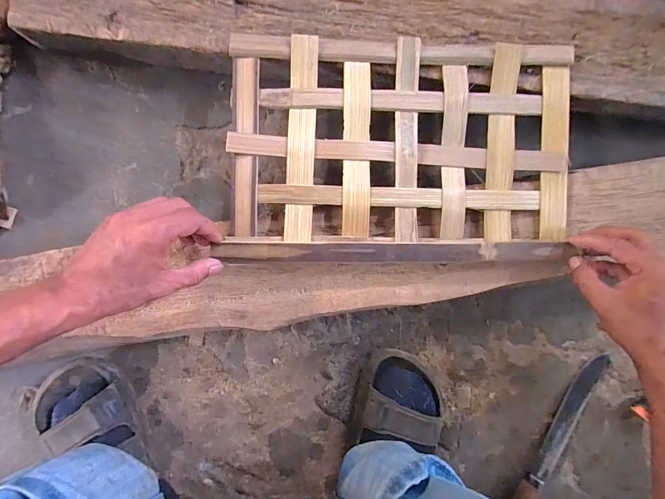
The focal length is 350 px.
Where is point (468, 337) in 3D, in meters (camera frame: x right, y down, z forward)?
(0.175, 0.112, 0.449)

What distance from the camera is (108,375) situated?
399 millimetres

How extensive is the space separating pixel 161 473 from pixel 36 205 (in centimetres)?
35.3

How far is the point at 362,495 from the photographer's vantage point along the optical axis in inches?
12.43

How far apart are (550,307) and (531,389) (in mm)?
111

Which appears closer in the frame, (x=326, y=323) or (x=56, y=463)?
(x=56, y=463)

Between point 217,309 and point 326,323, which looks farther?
point 326,323

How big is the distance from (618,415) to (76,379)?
26.77 inches

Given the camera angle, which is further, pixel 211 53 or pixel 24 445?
pixel 24 445

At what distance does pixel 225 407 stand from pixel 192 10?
17.77 inches

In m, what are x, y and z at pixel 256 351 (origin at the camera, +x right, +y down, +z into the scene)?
(-0.095, 0.128, 0.439)

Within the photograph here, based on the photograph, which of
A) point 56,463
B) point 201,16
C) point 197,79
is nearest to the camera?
point 56,463

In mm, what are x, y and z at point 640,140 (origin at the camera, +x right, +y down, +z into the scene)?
(386, -137, 439)

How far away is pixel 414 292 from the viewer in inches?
15.15

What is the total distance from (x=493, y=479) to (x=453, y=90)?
477 millimetres

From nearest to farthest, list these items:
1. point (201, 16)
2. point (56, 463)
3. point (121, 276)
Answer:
point (121, 276) < point (56, 463) < point (201, 16)

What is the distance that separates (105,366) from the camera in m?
0.399

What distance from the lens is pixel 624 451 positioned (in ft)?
1.547

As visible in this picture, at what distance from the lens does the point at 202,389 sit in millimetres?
439

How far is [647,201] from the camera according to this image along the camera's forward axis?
1.285ft

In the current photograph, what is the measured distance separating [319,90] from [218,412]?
402mm

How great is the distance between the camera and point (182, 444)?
1.442 feet

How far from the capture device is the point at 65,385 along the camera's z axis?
39.3cm
